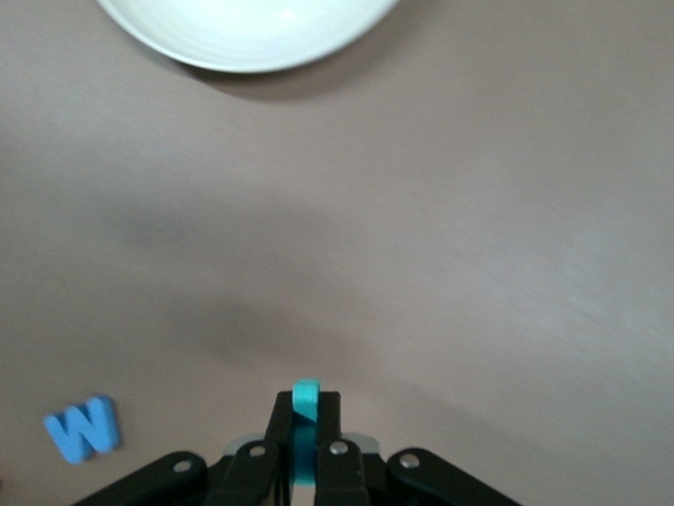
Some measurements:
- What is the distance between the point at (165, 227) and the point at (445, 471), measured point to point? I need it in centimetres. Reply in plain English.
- A straight line from the point at (165, 227) to the point at (445, 471) would be 20.7 cm long.
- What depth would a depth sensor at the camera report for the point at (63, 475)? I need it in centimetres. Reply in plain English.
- The distance between the lens and the point at (63, 475) is 25.7 cm.
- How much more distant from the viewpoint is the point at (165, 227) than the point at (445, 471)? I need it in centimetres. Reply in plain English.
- The extra depth of the point at (165, 227) over the point at (445, 471) is 14.7 cm.
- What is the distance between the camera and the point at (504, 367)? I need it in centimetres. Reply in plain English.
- The point at (504, 367) lies at roughly 23.9 cm from the camera.
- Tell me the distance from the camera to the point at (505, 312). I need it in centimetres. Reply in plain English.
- From the lens, the point at (505, 312) is about 23.8 cm away.
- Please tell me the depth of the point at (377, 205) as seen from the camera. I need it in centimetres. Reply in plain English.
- The camera sees the point at (377, 205) at a depth of 24.3 cm.
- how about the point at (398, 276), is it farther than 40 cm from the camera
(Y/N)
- N
